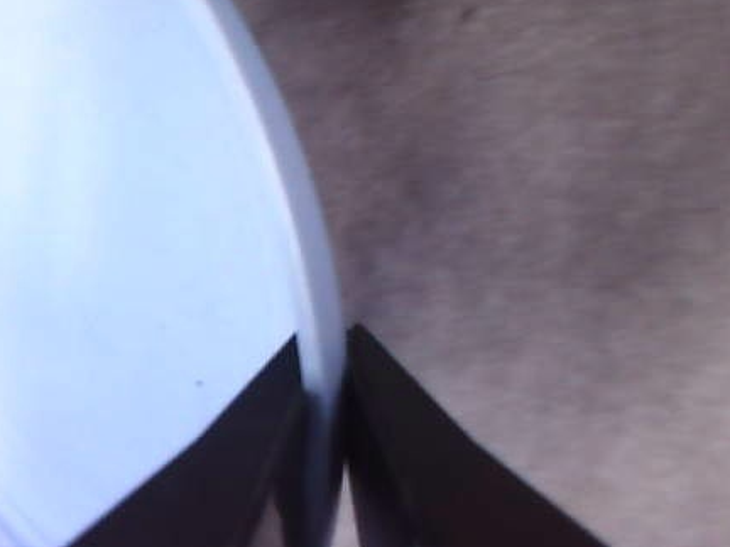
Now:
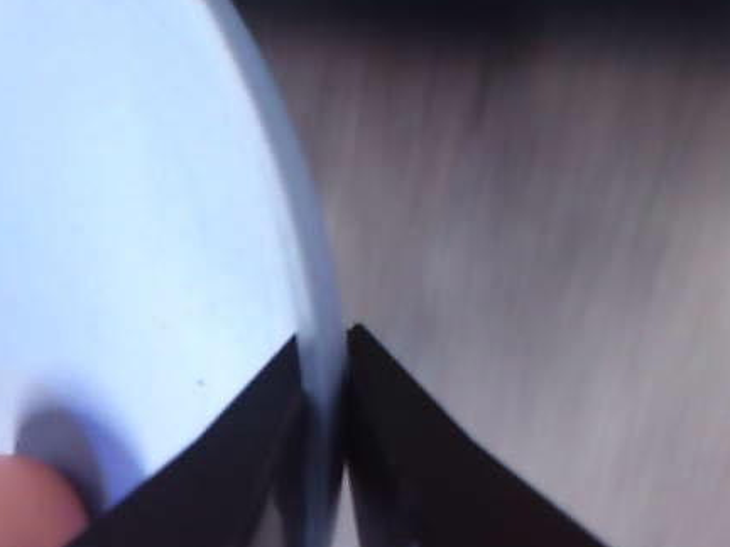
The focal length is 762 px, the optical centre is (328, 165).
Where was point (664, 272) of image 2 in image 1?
[611, 100]
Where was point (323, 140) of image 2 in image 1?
[347, 44]
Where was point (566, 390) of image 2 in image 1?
[534, 207]
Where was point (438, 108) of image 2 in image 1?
[443, 7]
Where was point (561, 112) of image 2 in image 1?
out of view
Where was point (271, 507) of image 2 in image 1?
on the gripper
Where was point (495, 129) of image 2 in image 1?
[487, 15]
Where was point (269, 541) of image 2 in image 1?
on the gripper
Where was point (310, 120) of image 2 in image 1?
[337, 30]
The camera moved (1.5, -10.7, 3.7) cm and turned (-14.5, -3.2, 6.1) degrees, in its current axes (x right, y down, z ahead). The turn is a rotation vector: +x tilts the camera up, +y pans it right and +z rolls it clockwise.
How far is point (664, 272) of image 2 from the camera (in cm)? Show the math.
Match in image 1: (611, 100)
Lens distortion: small
Without the rotation = (611, 100) rotated by (14.5, 3.2, -6.1) degrees = (660, -142)
Shift in y = -142 - 272 = -414 px
Pixels from centre = -142 - 165 = -307 px
Depth = (focal length * move down - pixels from centre * move ahead) / shift = (762 * (-10.7) - (-307) * 3.7) / (-414) = (-8153.4 - (-1135.9)) / (-414) = -7017.5 / (-414) = 17.0 cm
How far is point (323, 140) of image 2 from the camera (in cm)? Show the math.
Match in image 1: (347, 44)
Lens distortion: small
Without the rotation = (347, 44) rotated by (14.5, 3.2, -6.1) degrees = (368, -171)
Shift in y = -171 - 140 = -311 px
Pixels from centre = -171 - 165 = -336 px
Depth = (focal length * move down - pixels from centre * move ahead) / shift = (762 * (-10.7) - (-336) * 3.7) / (-311) = (-8153.4 - (-1243.2)) / (-311) = -6910.2 / (-311) = 22.2 cm
